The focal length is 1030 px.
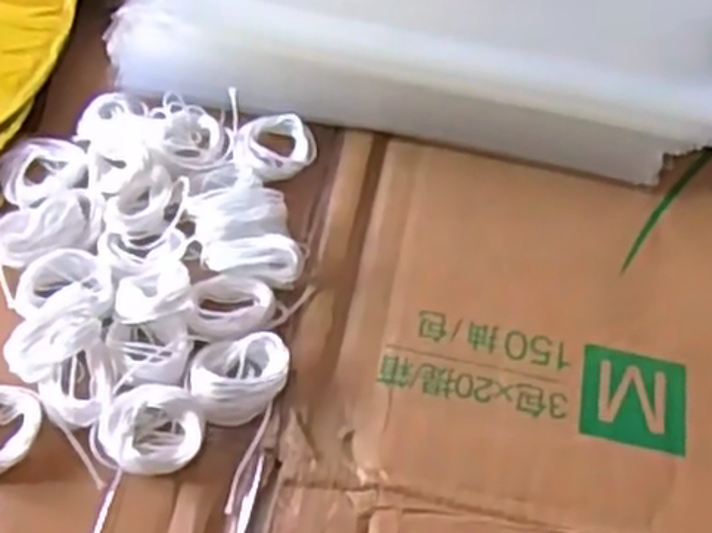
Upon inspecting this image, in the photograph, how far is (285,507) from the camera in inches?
12.15

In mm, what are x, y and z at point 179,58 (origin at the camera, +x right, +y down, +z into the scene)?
(-65, -76, 371)

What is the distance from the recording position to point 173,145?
1.191 feet

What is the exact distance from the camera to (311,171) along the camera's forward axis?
381mm

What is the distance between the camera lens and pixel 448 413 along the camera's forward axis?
12.96 inches

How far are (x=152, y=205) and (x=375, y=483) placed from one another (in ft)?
0.40

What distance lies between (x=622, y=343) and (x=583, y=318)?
0.050 feet

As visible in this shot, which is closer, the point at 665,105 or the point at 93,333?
the point at 93,333

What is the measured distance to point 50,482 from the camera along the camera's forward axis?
30.6 cm

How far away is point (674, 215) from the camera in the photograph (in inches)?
15.03

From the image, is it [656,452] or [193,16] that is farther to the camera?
[193,16]

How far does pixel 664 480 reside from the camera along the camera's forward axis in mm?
323

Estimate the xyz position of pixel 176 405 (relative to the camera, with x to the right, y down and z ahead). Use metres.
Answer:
(-0.055, 0.043, 0.312)

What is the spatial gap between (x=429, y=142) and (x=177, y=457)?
6.13 inches

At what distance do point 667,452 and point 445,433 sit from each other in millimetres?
69

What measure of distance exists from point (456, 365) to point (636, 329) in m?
0.06

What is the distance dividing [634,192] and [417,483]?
144 millimetres

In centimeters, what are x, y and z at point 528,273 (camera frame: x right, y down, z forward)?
(6.0, 0.2, 36.2)

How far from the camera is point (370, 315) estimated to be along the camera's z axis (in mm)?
347

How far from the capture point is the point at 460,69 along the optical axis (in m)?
0.38
